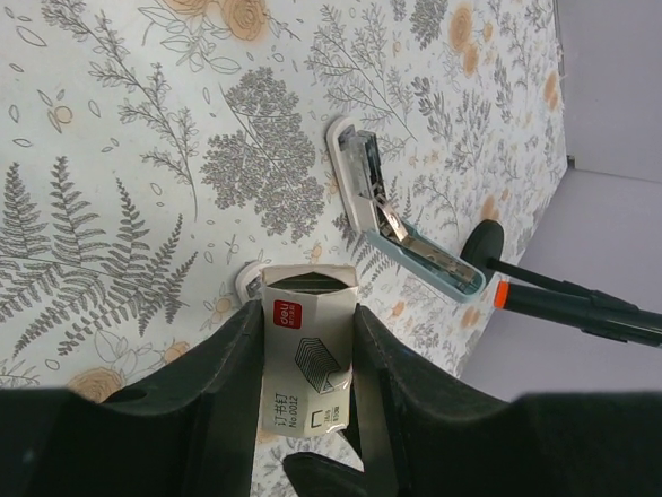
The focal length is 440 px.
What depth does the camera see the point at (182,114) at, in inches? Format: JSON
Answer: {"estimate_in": 9.4}
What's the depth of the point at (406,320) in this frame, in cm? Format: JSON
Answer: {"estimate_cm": 53.5}
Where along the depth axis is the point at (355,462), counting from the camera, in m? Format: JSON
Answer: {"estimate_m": 0.557}
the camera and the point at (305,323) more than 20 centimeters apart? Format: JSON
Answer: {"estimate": false}
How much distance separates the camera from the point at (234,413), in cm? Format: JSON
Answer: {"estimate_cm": 9.0}
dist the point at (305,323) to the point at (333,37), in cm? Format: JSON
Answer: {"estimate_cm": 24.1}
